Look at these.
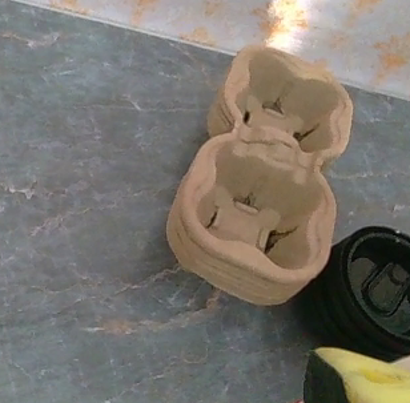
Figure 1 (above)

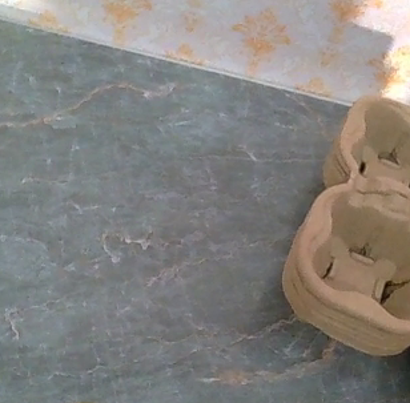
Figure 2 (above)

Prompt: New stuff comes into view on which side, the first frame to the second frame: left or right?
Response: left

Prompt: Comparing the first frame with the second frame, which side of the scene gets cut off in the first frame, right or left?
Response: left

